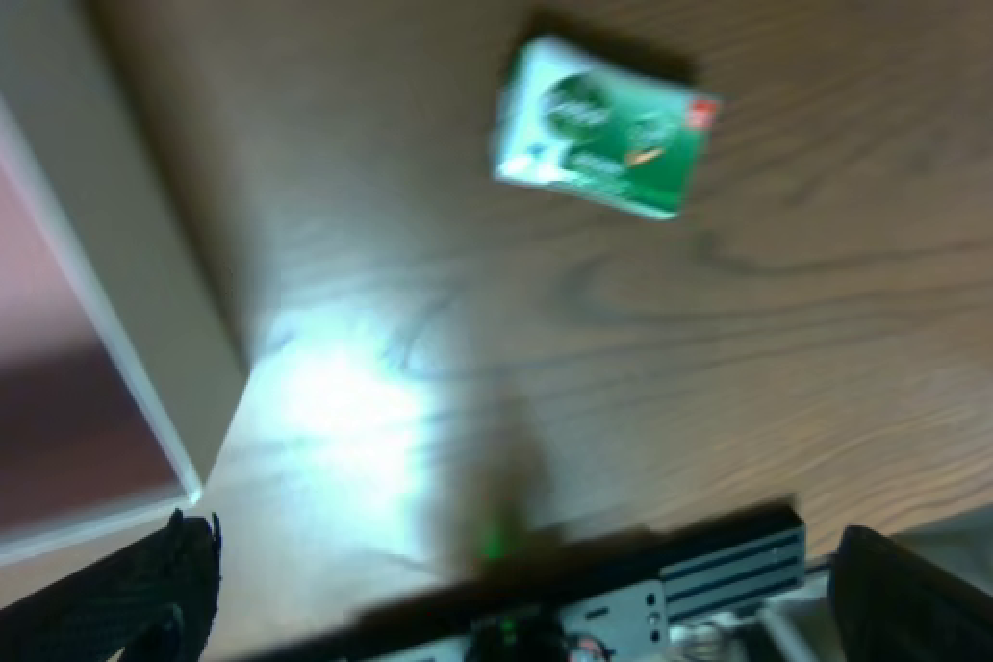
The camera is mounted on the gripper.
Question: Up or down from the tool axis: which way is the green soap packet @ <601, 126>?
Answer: It's up.

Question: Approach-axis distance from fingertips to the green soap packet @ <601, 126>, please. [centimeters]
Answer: About 20.3 centimeters.

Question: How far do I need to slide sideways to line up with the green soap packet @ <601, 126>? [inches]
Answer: Probably 1.3 inches right.

